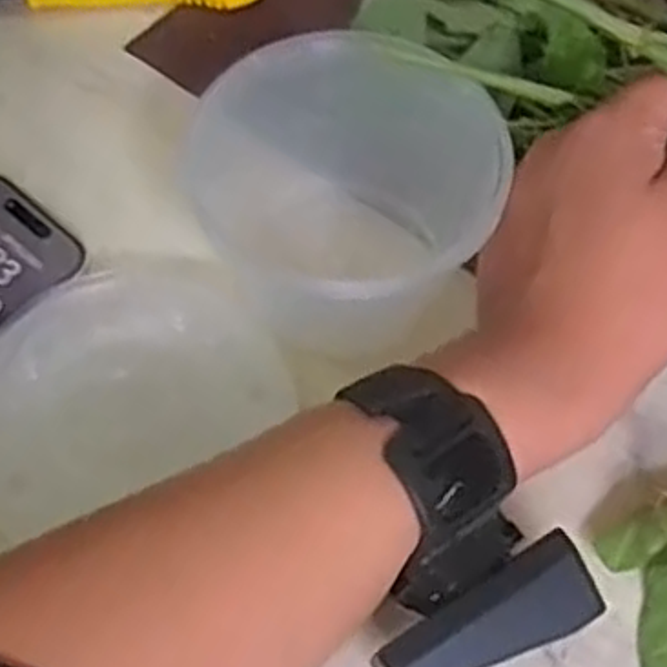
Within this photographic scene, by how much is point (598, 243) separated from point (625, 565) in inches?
4.45

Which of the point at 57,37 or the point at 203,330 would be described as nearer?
the point at 203,330

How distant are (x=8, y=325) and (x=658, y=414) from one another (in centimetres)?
25.0

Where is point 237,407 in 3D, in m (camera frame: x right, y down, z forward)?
(-0.035, 0.027, 0.393)

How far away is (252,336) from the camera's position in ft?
1.33

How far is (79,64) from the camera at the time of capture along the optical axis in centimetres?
50.0

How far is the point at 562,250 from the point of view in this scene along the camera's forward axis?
0.34 m

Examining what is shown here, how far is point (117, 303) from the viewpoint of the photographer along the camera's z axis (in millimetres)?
414

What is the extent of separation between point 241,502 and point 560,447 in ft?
0.33

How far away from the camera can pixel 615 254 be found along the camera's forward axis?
33.2 cm

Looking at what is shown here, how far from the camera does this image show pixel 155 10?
1.699 ft

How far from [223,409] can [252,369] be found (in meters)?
0.02

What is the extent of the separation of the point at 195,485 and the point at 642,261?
0.15m

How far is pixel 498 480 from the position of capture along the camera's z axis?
310mm

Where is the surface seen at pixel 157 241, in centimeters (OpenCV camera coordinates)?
(-7.2, -3.8, 43.9)

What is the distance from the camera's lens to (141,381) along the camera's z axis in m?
0.39

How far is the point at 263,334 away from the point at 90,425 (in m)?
0.07

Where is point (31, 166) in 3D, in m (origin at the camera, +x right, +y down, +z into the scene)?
(-0.134, -0.074, 0.472)

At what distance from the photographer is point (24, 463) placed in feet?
1.24
